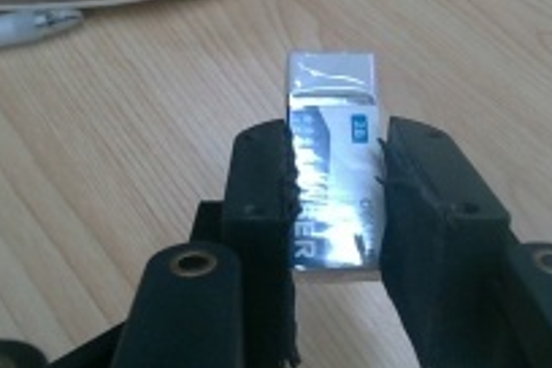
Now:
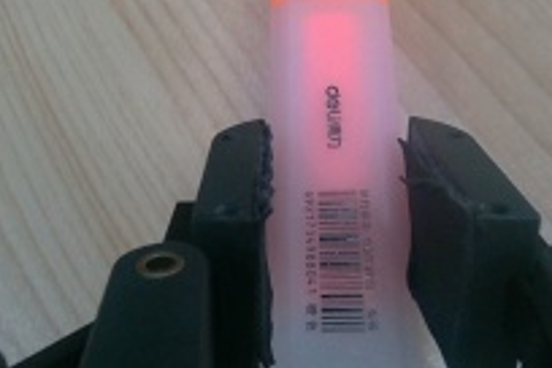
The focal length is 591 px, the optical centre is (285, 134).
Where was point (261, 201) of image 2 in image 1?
on the gripper
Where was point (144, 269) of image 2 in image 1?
on the gripper
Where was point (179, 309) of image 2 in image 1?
on the gripper
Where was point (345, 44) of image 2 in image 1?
out of view
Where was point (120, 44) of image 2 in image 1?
out of view
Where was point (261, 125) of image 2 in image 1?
on the gripper
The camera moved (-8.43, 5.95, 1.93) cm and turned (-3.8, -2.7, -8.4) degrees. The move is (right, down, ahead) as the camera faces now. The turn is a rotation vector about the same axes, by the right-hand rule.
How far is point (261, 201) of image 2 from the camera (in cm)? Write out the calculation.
Match in image 1: it moves with the camera, so can't triangulate
Estimated depth: about 7.5 cm
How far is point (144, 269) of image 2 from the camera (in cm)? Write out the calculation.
Match in image 1: it moves with the camera, so can't triangulate
Estimated depth: about 6.7 cm
